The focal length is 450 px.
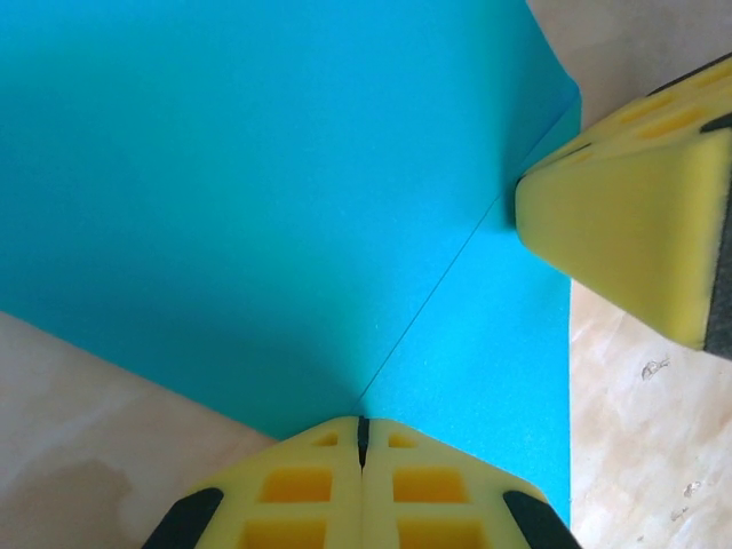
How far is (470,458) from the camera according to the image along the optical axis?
74 millimetres

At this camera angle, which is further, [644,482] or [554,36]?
[644,482]

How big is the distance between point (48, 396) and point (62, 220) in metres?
0.027

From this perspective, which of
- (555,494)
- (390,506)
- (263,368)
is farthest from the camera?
(555,494)

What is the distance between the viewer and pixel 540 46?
9.3cm

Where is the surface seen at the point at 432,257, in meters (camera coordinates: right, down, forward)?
(0.015, -0.004, 0.092)

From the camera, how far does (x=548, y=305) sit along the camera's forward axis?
0.363 feet

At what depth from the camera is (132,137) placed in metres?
0.064

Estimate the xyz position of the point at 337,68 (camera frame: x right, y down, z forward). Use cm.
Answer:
(-0.3, -3.5, 7.5)

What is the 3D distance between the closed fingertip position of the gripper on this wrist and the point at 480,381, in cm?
3.2

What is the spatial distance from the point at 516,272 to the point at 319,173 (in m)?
0.053

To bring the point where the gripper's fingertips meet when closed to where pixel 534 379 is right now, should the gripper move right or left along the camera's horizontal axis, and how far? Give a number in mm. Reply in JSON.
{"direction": "right", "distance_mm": 44}

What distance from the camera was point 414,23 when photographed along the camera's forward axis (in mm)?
79

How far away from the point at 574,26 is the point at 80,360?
4.54 inches

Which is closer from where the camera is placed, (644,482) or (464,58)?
(464,58)

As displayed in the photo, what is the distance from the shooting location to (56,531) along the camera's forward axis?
72 millimetres

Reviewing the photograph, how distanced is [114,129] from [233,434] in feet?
0.177

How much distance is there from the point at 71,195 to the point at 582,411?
0.134 m

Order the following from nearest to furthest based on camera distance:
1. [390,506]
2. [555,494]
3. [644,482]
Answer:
[390,506], [555,494], [644,482]

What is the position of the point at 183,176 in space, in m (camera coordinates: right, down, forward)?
(-0.026, -0.015, 0.068)

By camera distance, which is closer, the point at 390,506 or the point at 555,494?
the point at 390,506

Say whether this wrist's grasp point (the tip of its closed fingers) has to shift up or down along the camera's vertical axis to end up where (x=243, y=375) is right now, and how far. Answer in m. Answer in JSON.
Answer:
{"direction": "up", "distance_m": 0.017}

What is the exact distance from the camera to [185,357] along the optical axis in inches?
2.91

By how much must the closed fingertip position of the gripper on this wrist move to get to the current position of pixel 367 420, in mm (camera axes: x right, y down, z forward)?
(1, -6, -5)

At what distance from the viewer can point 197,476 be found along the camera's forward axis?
8.0 cm

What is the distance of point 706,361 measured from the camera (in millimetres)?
156
